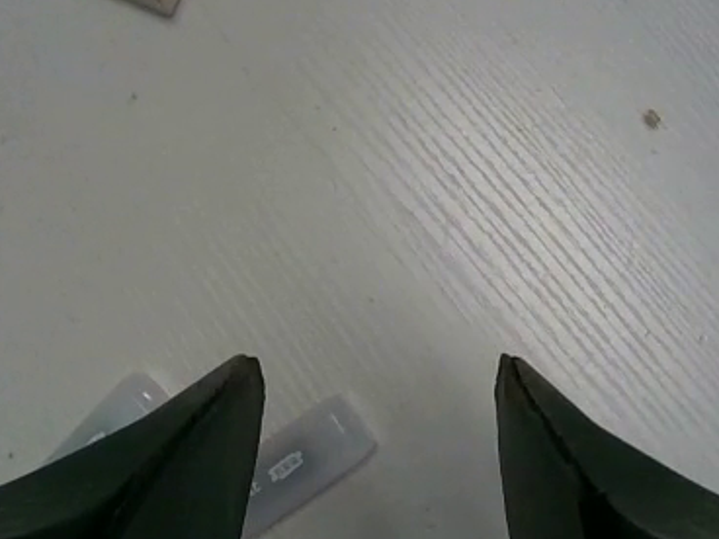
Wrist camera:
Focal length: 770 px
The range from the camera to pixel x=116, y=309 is 28.3cm.
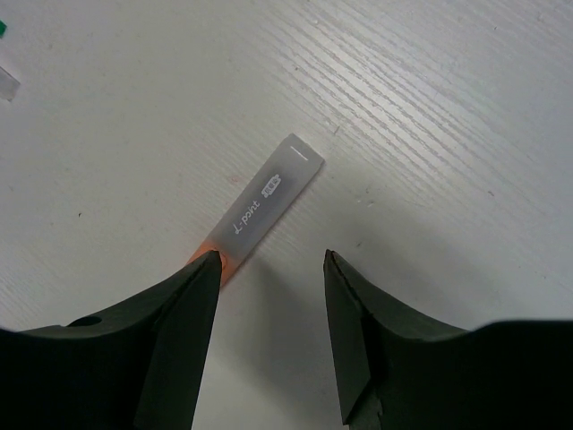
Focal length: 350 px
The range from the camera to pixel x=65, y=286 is 23.4cm.
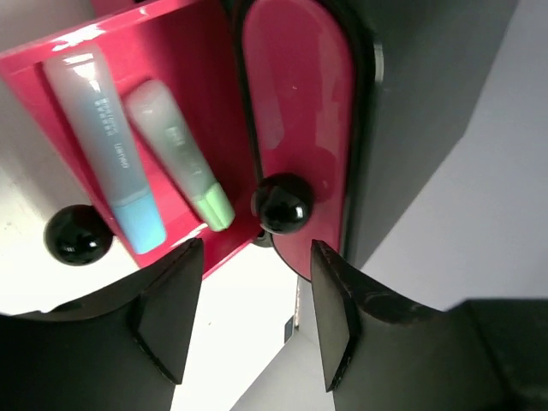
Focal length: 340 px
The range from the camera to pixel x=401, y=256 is 49.9cm.
